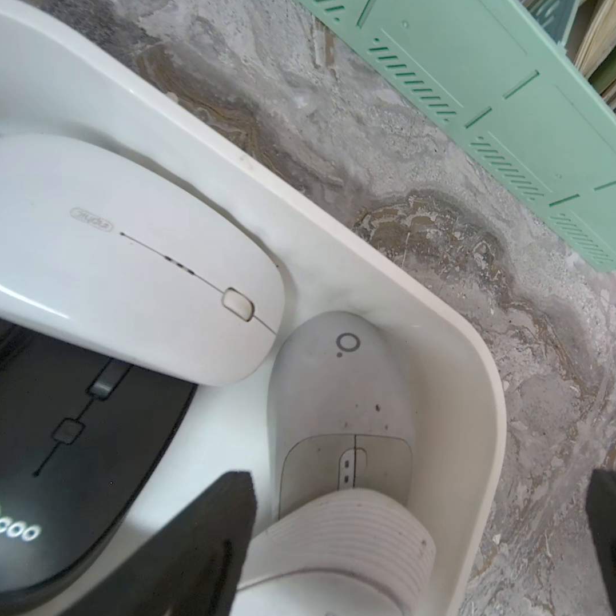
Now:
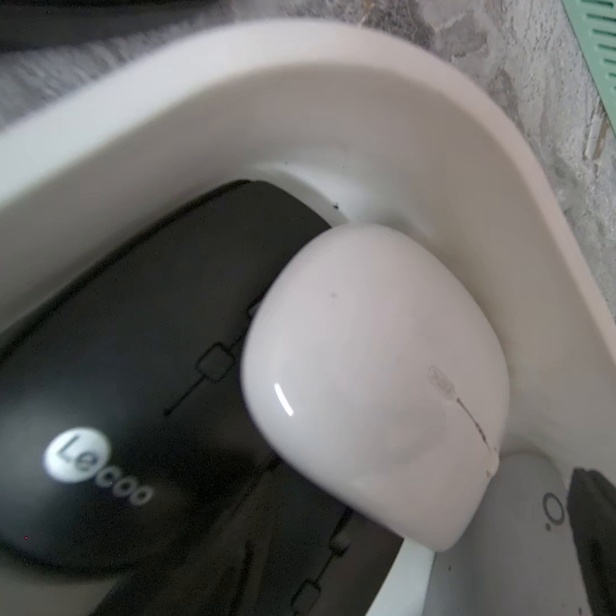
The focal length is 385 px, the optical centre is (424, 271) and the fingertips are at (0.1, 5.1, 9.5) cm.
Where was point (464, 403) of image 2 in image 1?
[134, 237]
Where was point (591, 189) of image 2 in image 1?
[335, 90]
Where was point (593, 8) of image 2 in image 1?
out of view
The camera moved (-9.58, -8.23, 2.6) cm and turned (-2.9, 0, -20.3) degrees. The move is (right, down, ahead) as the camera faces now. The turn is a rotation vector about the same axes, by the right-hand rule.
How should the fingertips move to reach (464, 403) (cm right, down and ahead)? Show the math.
In image 1: (134, 237)
Lens distortion: small
With the camera's turn undone = (134, 237) rotated by (2.9, 0, 20.3) degrees = (164, 118)
Shift in x = 164 - 464 = -300 px
Pixels from centre = 164 - 424 = -260 px
Depth = (focal length × move right - pixels from centre × move ahead) / shift = (385 × (-9.58) - (-260) × 2.6) / (-300) = (-3688.3 - (-676)) / (-300) = -3012.3 / (-300) = 10.0 cm
Right of the camera ≈ 1.1 cm
Down from the camera ≈ 3.2 cm
From the fingertips = (right, down, depth) - fingertips = (1.1, 3.2, 10.0) - (0.1, 5.1, 9.5) = (1.0, -1.9, 0.5) cm
If I closed now, would that point be between the fingertips? maybe
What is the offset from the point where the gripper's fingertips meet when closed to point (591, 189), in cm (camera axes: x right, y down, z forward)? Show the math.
In image 1: (335, 90)
Lens distortion: small
With the camera's turn undone = (335, 90) rotated by (2.9, 0, 20.3) degrees = (406, 46)
Shift in x = 406 - 591 = -185 px
Pixels from centre = 406 - 424 = -18 px
Depth = (focal length × move right - pixels from centre × move ahead) / shift = (385 × (-9.58) - (-18) × 2.6) / (-185) = (-3688.3 - (-46.8)) / (-185) = -3641.5 / (-185) = 19.7 cm
Right of the camera ≈ 8.6 cm
Down from the camera ≈ -3.9 cm
From the fingertips = (right, down, depth) - fingertips = (8.6, -3.9, 19.7) - (0.1, 5.1, 9.5) = (8.5, -9.0, 10.2) cm
If I closed now, would that point be between the fingertips? no
